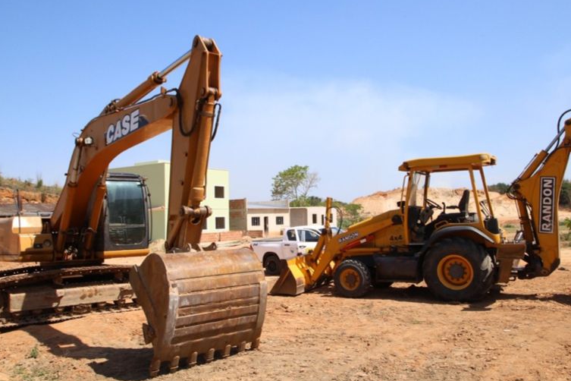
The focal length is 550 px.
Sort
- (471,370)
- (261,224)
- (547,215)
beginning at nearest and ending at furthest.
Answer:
1. (471,370)
2. (547,215)
3. (261,224)

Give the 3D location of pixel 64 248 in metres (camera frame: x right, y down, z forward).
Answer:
(-4.04, 1.06, 10.18)

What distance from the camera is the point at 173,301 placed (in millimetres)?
5801

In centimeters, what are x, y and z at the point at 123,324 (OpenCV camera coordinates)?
(-276, 229, 946)

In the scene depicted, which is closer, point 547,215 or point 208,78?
point 208,78

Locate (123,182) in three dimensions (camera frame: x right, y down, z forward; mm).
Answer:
(-3108, -153, 10611)

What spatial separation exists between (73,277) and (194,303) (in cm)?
536

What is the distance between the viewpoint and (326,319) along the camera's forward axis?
9214 mm

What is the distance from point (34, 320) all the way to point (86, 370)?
143 inches

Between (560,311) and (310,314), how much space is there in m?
4.12

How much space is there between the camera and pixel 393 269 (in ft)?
36.4

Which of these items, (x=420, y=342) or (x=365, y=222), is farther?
(x=365, y=222)

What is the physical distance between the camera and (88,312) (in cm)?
1034

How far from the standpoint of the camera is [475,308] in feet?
31.3

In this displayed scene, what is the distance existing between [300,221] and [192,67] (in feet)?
150

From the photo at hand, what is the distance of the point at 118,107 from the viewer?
8646 mm

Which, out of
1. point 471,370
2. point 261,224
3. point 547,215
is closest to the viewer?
point 471,370

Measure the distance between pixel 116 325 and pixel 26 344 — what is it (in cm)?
146

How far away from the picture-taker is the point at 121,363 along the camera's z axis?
692 cm

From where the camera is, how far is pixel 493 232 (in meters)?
10.4

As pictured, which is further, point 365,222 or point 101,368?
point 365,222

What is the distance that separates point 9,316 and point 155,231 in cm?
3010

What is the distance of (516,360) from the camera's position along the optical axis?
5958mm
